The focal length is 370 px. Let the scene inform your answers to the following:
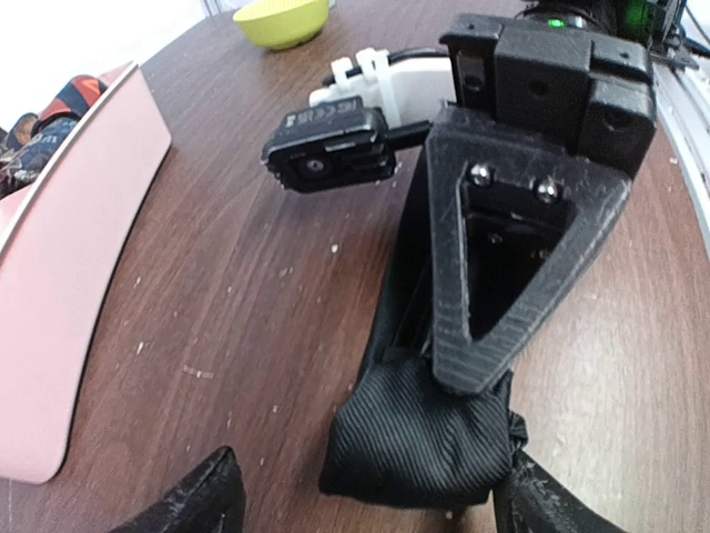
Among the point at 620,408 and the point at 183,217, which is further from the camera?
the point at 183,217

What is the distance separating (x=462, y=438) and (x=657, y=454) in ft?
0.305

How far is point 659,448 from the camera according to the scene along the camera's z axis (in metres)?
0.105

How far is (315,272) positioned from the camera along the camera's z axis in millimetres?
178

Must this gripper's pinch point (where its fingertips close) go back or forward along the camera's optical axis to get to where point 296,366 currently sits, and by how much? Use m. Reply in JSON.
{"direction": "forward", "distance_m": 0.060}

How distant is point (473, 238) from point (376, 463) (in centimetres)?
9.0

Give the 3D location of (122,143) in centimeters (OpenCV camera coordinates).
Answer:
(-16.6, -9.2, 20.9)

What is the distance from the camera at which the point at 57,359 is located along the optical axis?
5.76 inches

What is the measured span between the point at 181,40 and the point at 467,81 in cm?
64.4

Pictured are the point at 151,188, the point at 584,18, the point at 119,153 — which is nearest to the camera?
the point at 584,18

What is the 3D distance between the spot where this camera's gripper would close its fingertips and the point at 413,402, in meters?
0.023

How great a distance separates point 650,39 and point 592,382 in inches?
7.25

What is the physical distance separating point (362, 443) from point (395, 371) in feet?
0.077

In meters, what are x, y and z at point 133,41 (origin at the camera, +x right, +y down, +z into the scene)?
(-0.415, -0.424, 0.490)

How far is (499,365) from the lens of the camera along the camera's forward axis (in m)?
0.096

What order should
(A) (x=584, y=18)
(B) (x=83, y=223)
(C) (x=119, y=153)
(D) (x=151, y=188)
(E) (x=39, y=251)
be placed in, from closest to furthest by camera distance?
(A) (x=584, y=18)
(E) (x=39, y=251)
(B) (x=83, y=223)
(C) (x=119, y=153)
(D) (x=151, y=188)

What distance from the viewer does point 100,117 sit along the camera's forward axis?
0.182m

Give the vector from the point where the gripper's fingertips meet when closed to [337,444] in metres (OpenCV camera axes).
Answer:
(-0.009, -0.007, 0.003)

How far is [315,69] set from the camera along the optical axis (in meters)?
0.308

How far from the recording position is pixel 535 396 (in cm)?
12.9

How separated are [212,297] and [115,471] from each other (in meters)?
0.103

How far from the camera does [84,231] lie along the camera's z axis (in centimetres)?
17.5

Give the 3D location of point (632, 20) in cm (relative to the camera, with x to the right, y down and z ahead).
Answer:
(14.3, -13.7, 13.1)

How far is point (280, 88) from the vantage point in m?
0.297

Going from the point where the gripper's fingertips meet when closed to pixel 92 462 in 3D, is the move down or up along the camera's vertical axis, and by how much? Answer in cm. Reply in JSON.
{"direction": "down", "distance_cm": 4.0}

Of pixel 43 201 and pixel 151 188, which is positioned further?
pixel 151 188

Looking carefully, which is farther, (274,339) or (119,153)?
(119,153)
